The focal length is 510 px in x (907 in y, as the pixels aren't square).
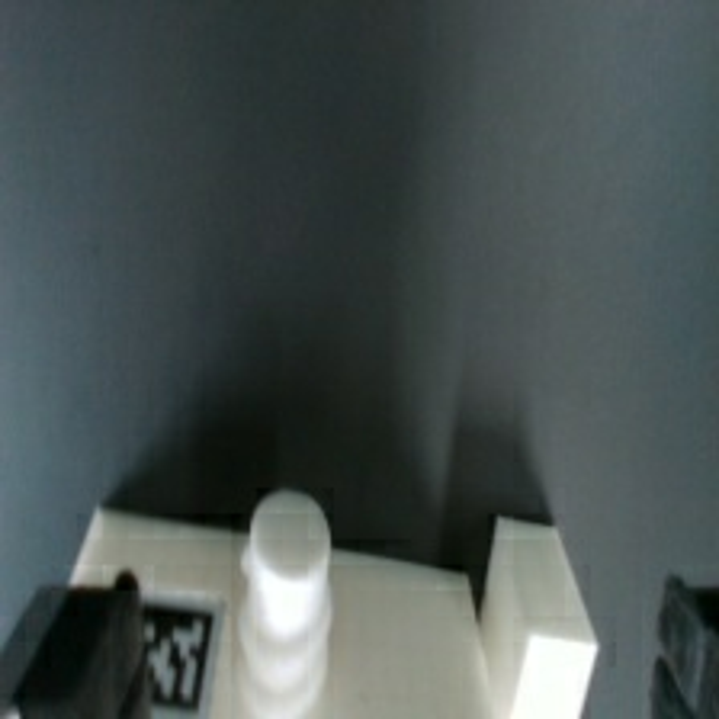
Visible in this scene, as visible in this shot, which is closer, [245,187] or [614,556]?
[245,187]

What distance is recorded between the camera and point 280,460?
156 millimetres

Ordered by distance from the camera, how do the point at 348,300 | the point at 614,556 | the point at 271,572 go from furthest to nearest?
1. the point at 614,556
2. the point at 348,300
3. the point at 271,572

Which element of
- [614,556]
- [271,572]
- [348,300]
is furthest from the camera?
[614,556]

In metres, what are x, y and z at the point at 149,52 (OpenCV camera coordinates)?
(-0.053, -0.042, 0.125)

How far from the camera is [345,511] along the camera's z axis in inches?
6.39

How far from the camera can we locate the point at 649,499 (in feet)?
0.550

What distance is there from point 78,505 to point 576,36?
161 mm

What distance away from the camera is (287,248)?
13.9 centimetres

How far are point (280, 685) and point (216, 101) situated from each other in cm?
8.4

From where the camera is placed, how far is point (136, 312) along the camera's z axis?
14.2 centimetres

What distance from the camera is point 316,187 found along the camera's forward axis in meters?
0.135

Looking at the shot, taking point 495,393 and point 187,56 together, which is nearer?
point 187,56

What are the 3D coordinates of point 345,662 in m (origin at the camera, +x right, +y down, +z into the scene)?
(-0.005, 0.048, 0.141)

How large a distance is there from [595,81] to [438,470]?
76mm

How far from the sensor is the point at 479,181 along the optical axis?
0.137 meters

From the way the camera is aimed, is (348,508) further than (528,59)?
Yes

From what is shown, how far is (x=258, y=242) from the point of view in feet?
0.454

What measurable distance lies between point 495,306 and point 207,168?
8.3 cm

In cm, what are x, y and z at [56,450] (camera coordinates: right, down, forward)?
(-9.2, 1.6, 15.1)

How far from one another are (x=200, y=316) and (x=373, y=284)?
49 mm

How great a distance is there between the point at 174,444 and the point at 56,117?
59 mm

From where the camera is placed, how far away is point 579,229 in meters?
0.142
